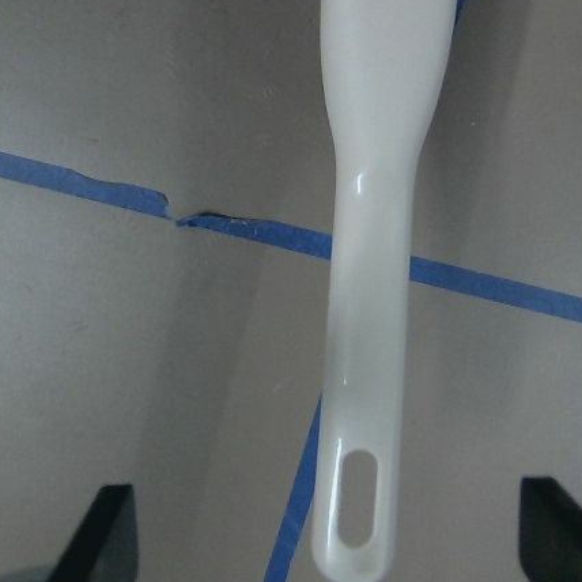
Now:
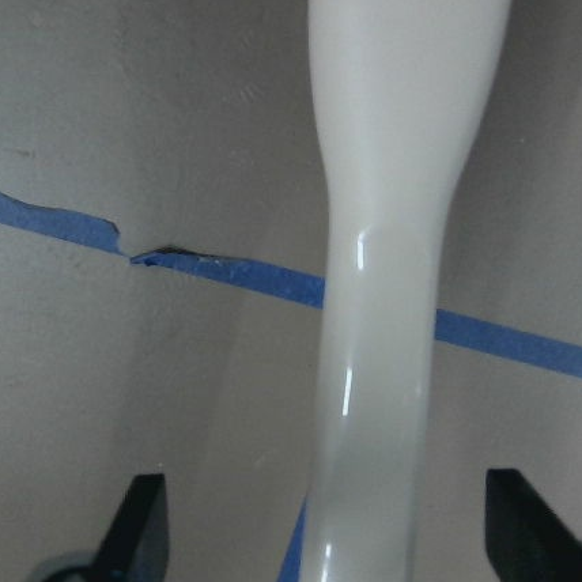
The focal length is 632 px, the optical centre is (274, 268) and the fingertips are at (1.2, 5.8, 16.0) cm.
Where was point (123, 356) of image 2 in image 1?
[168, 302]
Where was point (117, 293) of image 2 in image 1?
[165, 249]
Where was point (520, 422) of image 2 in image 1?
[482, 347]
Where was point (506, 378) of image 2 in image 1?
[469, 311]
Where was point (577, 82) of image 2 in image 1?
[511, 80]
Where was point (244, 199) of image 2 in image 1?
[265, 172]
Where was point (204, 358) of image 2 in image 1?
[233, 302]
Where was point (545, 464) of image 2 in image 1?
[504, 382]
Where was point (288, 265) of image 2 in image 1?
[299, 224]
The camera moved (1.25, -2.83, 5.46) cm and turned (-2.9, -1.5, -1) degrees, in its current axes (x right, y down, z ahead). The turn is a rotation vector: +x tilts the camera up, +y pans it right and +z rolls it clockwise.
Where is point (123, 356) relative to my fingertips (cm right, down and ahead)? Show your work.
In image 1: (168, 302)
Lens distortion: small
Without the rotation = (168, 302) rotated by (2.9, 1.5, 1) degrees = (185, 268)
Parallax in y = 268 - 356 = -88 px
Pixels from centre = 268 - 268 = 0 px
Depth = (focal length * move down - pixels from centre * move ahead) / parallax = (632 * (-2.83) - 0 * 5.46) / (-88) = (-1788.56 - 0) / (-88) = -1788.56 / (-88) = 20.3 cm
Right of the camera = (x - centre x) * depth / focal length = (123 - 274) * 20.3 / 632 = -4.9 cm
Down from the camera = (y - centre y) * depth / focal length = (356 - 268) * 20.3 / 632 = 2.8 cm
From the fingertips = (right, down, depth) - fingertips = (-4.9, 2.8, 20.3) - (1.2, 5.8, 16.0) = (-6.1, -3.0, 4.3) cm
Would the fingertips close on that exact spot? no
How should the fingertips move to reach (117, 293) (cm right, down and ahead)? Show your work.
In image 1: (165, 249)
Lens distortion: small
Without the rotation = (165, 249) rotated by (2.9, 1.5, 1) degrees = (182, 215)
Parallax in y = 215 - 293 = -78 px
Pixels from centre = 215 - 268 = -53 px
Depth = (focal length * move down - pixels from centre * move ahead) / parallax = (632 * (-2.83) - (-53) * 5.46) / (-78) = (-1788.56 - (-289.38)) / (-78) = -1499.18 / (-78) = 19.2 cm
Right of the camera = (x - centre x) * depth / focal length = (117 - 274) * 19.2 / 632 = -4.8 cm
Down from the camera = (y - centre y) * depth / focal length = (293 - 268) * 19.2 / 632 = 0.8 cm
From the fingertips = (right, down, depth) - fingertips = (-4.8, 0.8, 19.2) - (1.2, 5.8, 16.0) = (-6.0, -5.0, 3.2) cm
Would the fingertips close on that exact spot? no
